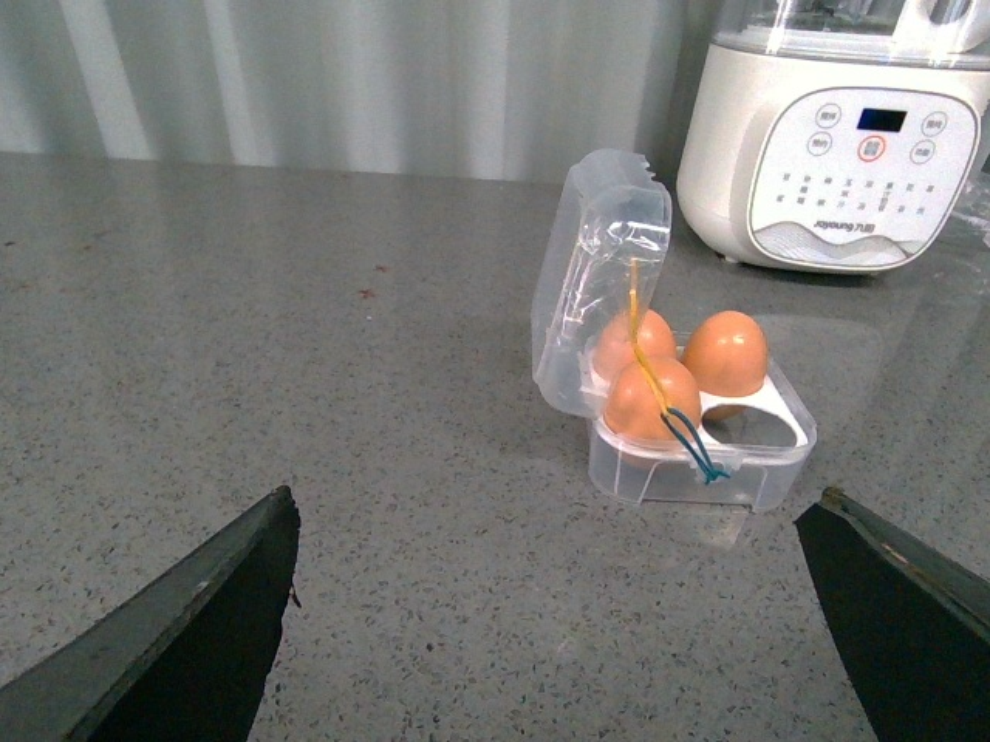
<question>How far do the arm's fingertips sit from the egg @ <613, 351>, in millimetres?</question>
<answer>151</answer>
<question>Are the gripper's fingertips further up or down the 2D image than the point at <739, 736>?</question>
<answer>up</answer>
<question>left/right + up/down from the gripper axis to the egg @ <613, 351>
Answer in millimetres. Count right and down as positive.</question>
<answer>[38, 43]</answer>
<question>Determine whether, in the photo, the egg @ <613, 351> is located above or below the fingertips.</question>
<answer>above</answer>
